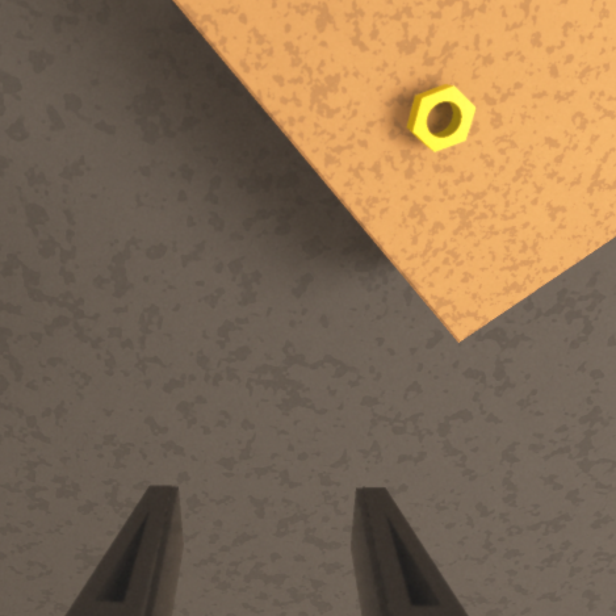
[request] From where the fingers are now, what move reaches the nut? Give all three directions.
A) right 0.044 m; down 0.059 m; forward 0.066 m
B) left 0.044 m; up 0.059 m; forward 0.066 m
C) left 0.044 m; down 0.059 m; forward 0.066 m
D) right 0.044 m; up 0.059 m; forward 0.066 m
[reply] D) right 0.044 m; up 0.059 m; forward 0.066 m
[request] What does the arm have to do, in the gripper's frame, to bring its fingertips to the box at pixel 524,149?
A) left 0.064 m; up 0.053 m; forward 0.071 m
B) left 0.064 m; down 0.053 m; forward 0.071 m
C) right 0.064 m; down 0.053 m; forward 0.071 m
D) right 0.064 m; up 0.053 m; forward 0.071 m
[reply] D) right 0.064 m; up 0.053 m; forward 0.071 m
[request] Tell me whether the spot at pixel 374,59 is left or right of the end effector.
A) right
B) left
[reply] A) right
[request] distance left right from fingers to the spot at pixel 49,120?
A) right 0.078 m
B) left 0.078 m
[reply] B) left 0.078 m
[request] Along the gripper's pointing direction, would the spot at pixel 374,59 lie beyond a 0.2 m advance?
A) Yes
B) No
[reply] B) No
